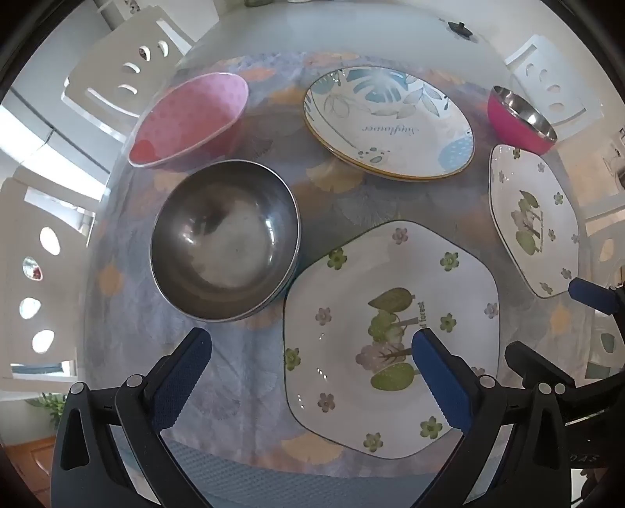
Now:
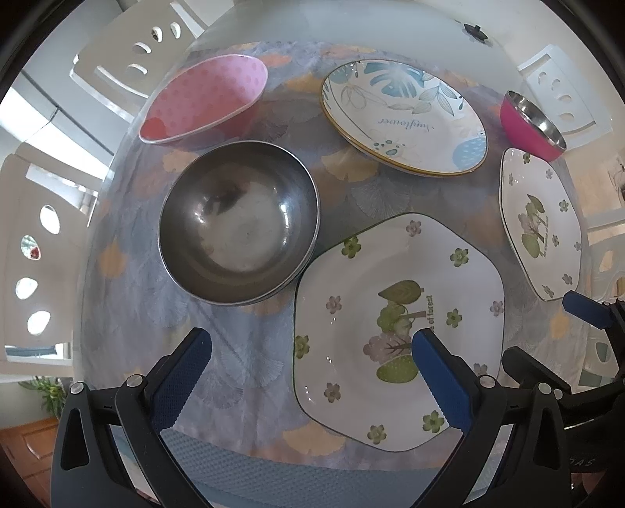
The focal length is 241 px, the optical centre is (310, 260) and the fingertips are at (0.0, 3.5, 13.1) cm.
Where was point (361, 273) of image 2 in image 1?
[349, 283]
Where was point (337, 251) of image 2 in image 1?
[322, 263]
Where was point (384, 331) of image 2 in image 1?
[376, 339]
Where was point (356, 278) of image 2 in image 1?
[344, 288]
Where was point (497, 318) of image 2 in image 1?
[492, 320]
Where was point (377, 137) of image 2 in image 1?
[361, 146]
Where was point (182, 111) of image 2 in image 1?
[169, 131]
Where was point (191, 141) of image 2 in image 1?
[178, 163]
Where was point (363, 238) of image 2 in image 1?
[348, 249]
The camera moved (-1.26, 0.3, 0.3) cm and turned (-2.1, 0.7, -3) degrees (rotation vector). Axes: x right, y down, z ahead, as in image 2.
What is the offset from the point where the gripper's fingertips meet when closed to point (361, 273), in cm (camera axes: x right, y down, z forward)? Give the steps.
In image 1: (349, 283)
Lens distortion: small
Without the rotation = (349, 283) rotated by (2.1, -0.7, 3) degrees = (345, 276)
Disparity in x = 345 - 361 = -16 px
Pixels from centre = 345 - 310 = 35 px
Depth = (focal length * move right - pixels from centre * move ahead) / disparity = (241 * (-1.26) - 35 * 0.3) / (-16) = (-303.66 - 10.5) / (-16) = -314.16 / (-16) = 19.6 cm
Right of the camera ≈ 4.3 cm
Down from the camera ≈ 1.1 cm
Offset = (right, down, depth) - fingertips = (4.3, 1.1, 19.6) - (0.0, 3.5, 13.1) = (4.3, -2.4, 6.5) cm
Between the fingers? no
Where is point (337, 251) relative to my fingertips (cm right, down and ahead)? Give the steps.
In image 1: (322, 263)
Lens distortion: small
Without the rotation = (322, 263) rotated by (2.1, -0.7, 3) degrees = (319, 255)
Disparity in x = 319 - 337 = -18 px
Pixels from centre = 319 - 310 = 9 px
Depth = (focal length * move right - pixels from centre * move ahead) / disparity = (241 * (-1.26) - 9 * 0.3) / (-18) = (-303.66 - 2.7) / (-18) = -306.36 / (-18) = 17.0 cm
Right of the camera = (x - centre x) * depth / focal length = (337 - 310) * 17.0 / 241 = 1.9 cm
Down from the camera = (y - centre y) * depth / focal length = (251 - 260) * 17.0 / 241 = -0.6 cm
Offset = (right, down, depth) - fingertips = (1.9, -0.6, 17.0) - (0.0, 3.5, 13.1) = (1.9, -4.1, 3.9) cm
Between the fingers? no
